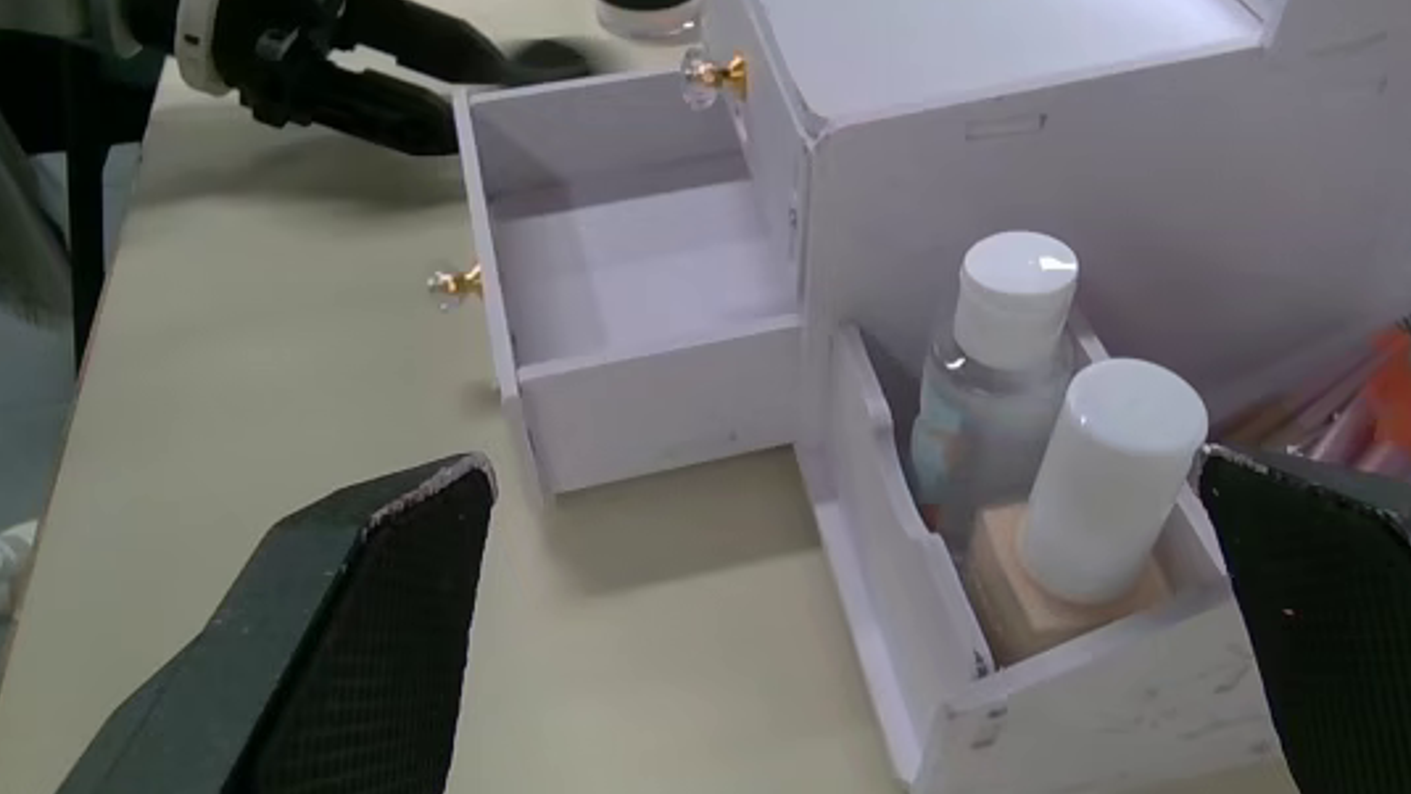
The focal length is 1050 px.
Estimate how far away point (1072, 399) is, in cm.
18.2
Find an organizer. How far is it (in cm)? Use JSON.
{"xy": [969, 43], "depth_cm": 25.6}
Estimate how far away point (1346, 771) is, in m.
0.080
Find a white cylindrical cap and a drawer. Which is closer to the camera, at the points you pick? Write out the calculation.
White cylindrical cap: pixel (1132, 423), depth ~ 17.4 cm
Drawer: pixel (639, 291), depth ~ 35.1 cm
Depths: 17.4 < 35.1
Answer: white cylindrical cap
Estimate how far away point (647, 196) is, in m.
0.381
